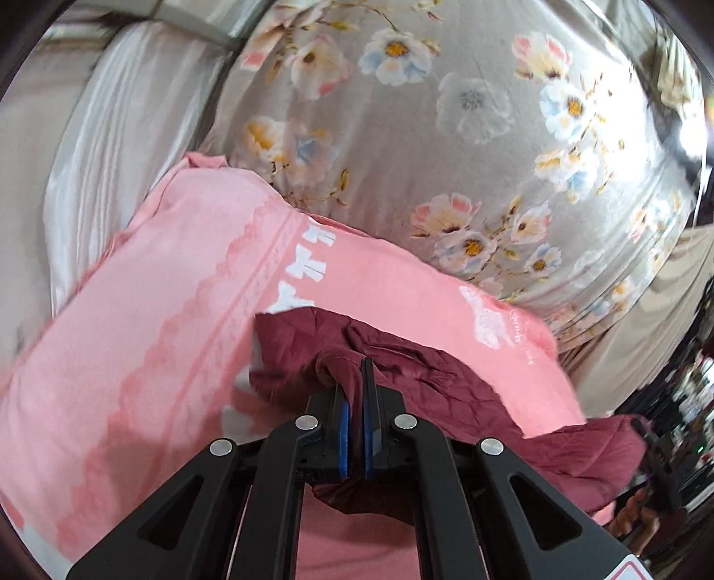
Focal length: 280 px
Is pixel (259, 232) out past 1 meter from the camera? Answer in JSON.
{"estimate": false}
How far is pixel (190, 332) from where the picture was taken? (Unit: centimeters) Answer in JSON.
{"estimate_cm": 36}
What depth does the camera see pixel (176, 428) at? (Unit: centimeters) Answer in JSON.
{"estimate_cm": 26}
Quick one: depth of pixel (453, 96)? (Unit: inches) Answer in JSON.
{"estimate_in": 20}
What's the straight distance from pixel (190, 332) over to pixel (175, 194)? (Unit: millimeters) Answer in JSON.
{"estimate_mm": 349}
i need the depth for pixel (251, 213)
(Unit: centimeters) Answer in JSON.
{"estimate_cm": 58}
